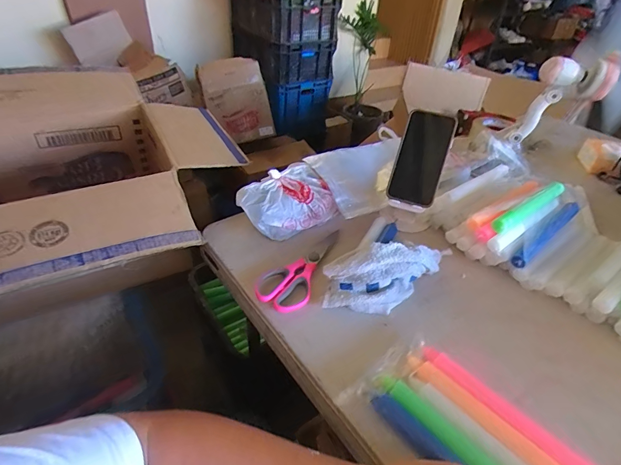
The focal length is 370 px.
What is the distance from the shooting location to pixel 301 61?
1945mm

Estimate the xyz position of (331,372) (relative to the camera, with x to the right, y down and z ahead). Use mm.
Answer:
(26, 169, 444)

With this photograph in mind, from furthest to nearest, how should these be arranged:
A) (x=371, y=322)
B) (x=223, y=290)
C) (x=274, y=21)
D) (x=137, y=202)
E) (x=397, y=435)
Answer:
(x=274, y=21) → (x=223, y=290) → (x=137, y=202) → (x=371, y=322) → (x=397, y=435)

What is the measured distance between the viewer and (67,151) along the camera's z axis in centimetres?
81.3

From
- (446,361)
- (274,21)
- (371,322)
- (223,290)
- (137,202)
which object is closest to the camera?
(446,361)

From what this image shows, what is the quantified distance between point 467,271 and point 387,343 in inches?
8.64

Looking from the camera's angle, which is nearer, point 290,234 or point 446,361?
point 446,361

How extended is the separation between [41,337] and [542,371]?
84.2cm

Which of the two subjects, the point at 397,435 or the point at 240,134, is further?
the point at 240,134

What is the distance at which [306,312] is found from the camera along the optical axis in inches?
20.28

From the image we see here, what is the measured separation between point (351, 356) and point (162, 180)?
414 mm

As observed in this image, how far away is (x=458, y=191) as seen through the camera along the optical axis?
64.2 centimetres

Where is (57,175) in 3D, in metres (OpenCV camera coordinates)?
(-0.583, -0.132, 0.845)

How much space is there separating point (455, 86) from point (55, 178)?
1.29 metres

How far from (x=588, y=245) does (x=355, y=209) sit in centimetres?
39.4

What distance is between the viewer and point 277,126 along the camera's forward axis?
206.2cm

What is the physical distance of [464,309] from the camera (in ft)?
1.74

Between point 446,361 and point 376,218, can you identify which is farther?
point 376,218

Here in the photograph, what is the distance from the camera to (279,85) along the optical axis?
1945 mm

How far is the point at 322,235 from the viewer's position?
0.64 m

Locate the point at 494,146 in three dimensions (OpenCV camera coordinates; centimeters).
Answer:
(42.1, -19.8, 84.1)

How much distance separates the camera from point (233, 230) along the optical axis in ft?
2.09

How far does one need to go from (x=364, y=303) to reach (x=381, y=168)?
34.6cm
